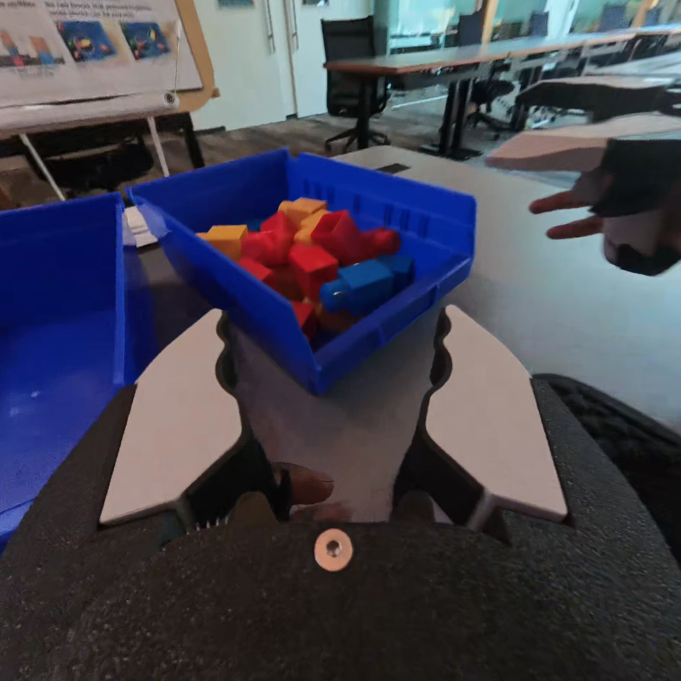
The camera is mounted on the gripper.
[INFO] the point at 442,273 depth (from camera): 11.1 in
[INFO] distance from camera to the point at 305,101: 177.2 in
[INFO] estimated depth of the point at 338,108: 112.3 in
[INFO] depth of the point at 637,382: 10.2 in
[INFO] the point at 16,452 depth: 8.8 in
[INFO] range to the point at 267,84: 161.0 in
[INFO] the point at 629,411 z distance from camera: 8.7 in
